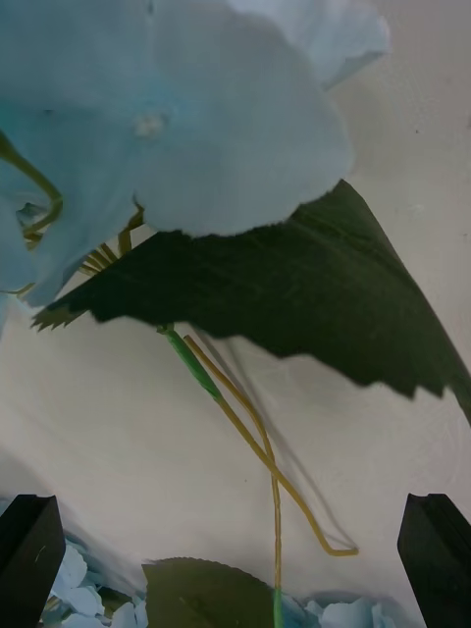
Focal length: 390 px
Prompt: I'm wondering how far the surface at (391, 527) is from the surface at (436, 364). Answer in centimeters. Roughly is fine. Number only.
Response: 10

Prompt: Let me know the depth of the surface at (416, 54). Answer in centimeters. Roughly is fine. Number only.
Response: 9

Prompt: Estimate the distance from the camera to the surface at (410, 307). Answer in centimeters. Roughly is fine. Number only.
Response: 12

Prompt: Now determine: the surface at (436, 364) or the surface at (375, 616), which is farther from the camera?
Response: surface at (375, 616)

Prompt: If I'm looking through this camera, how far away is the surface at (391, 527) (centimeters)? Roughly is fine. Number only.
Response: 18

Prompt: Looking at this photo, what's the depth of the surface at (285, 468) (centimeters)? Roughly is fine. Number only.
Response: 18

